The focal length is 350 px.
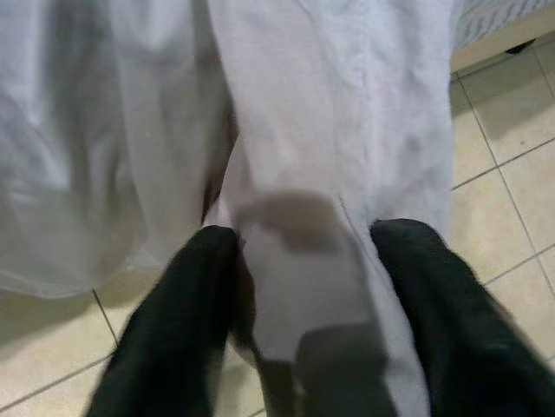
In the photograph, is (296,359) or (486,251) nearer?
(296,359)

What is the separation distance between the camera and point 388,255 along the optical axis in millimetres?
80

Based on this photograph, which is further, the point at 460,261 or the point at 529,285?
the point at 529,285

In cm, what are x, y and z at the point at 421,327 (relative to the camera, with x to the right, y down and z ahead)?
(2.7, 2.2, 6.5)

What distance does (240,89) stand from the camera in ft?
0.269

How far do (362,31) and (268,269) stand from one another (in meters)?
0.071

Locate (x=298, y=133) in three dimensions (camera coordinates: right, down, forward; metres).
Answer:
(0.005, -0.018, 0.083)

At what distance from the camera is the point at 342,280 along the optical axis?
2.87 inches

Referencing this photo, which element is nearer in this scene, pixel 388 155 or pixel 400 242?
pixel 400 242

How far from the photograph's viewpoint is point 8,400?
50.0 cm

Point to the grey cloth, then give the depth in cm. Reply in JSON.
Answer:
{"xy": [295, 253], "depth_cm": 8.0}

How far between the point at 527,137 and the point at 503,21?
533 mm

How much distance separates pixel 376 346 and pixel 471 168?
73.2 centimetres

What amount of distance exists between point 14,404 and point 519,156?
0.992 meters

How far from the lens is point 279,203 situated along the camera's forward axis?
8.3 centimetres

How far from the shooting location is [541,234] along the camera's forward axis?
0.716 meters

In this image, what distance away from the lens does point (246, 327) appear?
81mm

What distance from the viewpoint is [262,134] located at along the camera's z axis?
8.3 cm
